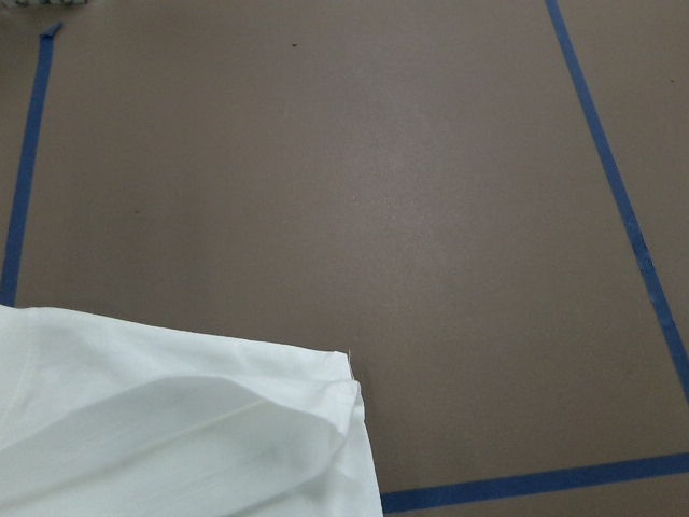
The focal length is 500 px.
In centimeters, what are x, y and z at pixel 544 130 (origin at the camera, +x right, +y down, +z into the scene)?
(14.3, -9.1, 35.9)

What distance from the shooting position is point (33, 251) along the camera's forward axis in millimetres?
308

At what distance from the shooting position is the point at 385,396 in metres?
0.28

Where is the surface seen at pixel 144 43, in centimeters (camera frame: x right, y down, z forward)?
(-15.3, -16.2, 37.8)

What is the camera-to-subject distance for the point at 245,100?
360 millimetres

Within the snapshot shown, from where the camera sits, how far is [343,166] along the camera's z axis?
1.119 ft

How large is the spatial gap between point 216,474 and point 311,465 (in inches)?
1.96

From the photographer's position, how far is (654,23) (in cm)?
40.8

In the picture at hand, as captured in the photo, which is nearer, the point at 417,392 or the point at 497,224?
the point at 417,392

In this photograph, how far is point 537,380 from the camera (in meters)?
0.29

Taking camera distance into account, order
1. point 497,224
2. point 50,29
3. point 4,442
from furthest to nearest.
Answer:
point 50,29 > point 497,224 > point 4,442

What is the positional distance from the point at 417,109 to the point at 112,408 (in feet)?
0.91

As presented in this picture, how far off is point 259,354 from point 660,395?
23.3 centimetres

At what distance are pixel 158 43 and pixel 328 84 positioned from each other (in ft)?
0.44

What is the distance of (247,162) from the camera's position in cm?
33.9

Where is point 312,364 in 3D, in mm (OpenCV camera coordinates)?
(-19, 61, 281)

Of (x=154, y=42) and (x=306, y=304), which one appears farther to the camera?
(x=154, y=42)

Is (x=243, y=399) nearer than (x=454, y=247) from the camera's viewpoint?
Yes

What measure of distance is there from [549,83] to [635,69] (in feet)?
0.24

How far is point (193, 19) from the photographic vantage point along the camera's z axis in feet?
1.28

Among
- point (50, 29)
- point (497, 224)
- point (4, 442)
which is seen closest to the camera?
point (4, 442)

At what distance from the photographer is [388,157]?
0.34 meters

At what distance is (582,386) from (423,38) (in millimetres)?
278
